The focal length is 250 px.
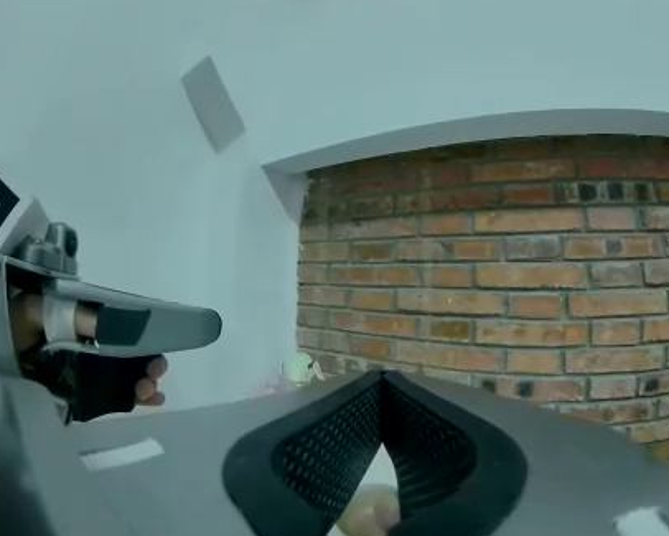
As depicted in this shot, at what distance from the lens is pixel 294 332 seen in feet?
2.353

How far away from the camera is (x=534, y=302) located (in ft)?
1.285

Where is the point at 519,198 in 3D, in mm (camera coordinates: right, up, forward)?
(384, 145, 414)

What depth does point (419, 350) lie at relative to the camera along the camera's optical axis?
521mm

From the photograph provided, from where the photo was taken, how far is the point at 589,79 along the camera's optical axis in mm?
216

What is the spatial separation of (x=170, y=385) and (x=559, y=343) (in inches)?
30.48

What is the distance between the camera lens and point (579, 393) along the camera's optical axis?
0.322 metres

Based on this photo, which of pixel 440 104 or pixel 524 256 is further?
pixel 524 256

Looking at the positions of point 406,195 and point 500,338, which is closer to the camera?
point 500,338

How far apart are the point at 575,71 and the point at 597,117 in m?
0.095

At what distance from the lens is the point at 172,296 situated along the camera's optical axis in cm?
47.4

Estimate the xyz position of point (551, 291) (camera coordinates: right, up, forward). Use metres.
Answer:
(0.422, -0.054, 0.374)

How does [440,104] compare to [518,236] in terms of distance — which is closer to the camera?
[440,104]

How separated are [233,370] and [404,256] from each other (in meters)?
0.484

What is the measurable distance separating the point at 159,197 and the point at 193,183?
96 millimetres

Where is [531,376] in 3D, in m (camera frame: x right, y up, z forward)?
(0.385, -0.232, 0.383)

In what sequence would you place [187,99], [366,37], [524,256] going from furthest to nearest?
[187,99] > [366,37] > [524,256]

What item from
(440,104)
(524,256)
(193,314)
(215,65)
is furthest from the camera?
(215,65)

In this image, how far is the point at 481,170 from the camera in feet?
1.511

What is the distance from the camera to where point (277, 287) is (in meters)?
0.689

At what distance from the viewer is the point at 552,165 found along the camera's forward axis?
37.2 cm

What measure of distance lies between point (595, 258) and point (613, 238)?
61mm

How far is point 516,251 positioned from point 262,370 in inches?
26.45
